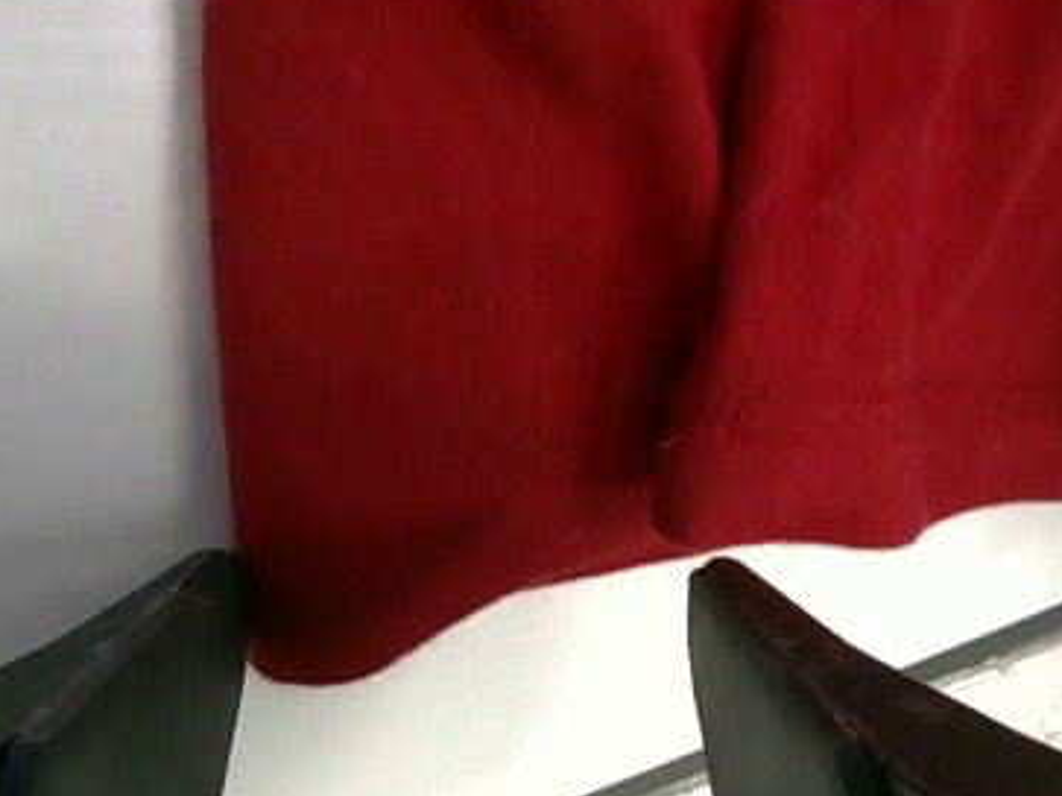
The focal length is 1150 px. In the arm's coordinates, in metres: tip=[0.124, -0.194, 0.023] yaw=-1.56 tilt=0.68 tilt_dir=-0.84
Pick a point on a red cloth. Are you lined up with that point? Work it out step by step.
Red cloth: pixel (735, 121)
Where the gripper would land if it went straight down: (434, 535)
Gap right in the image ≈ 0.047 m
Gap up in the image ≈ 0.052 m
Image right, in the arm's axes = (cos(yaw), sin(yaw)) = (cos(-1.56), sin(-1.56)) = (0.011, -1.000)
Image up, in the arm's axes = (-sin(yaw), cos(yaw)) = (1.000, 0.011)
Move = gap right × image right + gap up × image up = 0.047 × (0.011, -1.000) + 0.052 × (1.000, 0.011) = (0.053, -0.046) m
New position = tip + move = (0.124, -0.194) + (0.053, -0.046) = (0.177, -0.240) m
Distance to move = √(0.053² + (-0.046)²) = 0.070 m
Lined up (within 0.02 m)? 0.070 ≥ 0.02, so no
